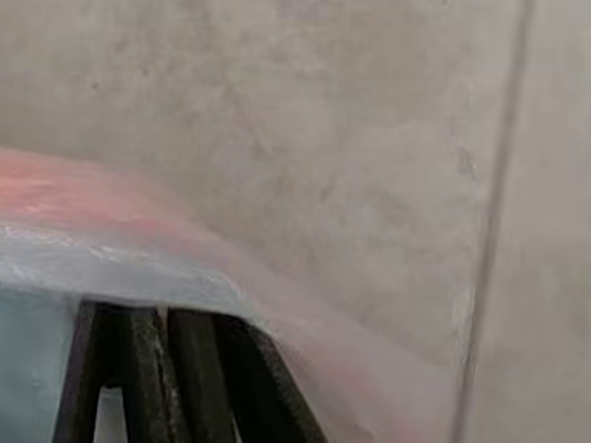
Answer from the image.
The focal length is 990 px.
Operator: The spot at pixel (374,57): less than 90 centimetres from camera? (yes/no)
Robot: Yes.
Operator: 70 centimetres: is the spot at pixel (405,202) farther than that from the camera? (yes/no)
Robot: No.
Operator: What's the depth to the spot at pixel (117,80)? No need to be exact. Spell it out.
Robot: Forty centimetres.
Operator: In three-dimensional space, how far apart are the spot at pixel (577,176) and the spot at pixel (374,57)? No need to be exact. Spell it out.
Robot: Eight centimetres.
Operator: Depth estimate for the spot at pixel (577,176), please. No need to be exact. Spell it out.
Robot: Thirty-nine centimetres.
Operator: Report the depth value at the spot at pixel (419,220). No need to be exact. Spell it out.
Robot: Thirty-nine centimetres.
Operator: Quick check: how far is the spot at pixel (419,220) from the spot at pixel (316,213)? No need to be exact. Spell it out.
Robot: Four centimetres.
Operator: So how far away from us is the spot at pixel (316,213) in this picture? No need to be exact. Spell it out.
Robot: Thirty-nine centimetres.
